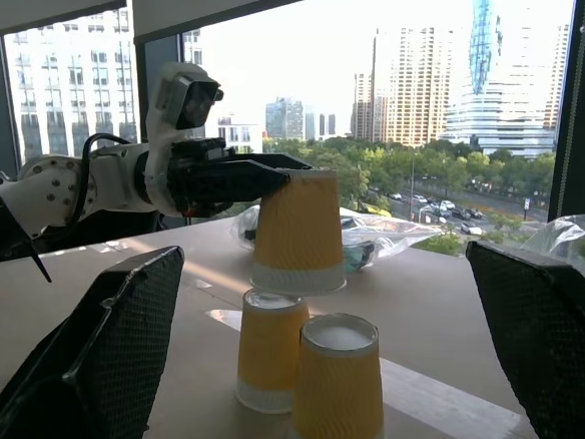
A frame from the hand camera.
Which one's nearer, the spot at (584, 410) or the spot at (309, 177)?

the spot at (584, 410)

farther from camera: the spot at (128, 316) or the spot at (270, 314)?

the spot at (270, 314)

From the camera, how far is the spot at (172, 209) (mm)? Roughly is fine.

approximately 315 mm

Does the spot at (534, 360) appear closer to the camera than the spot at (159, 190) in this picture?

yes

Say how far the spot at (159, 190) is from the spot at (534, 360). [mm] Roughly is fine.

approximately 281 mm

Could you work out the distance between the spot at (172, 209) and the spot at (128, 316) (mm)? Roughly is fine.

approximately 256 mm

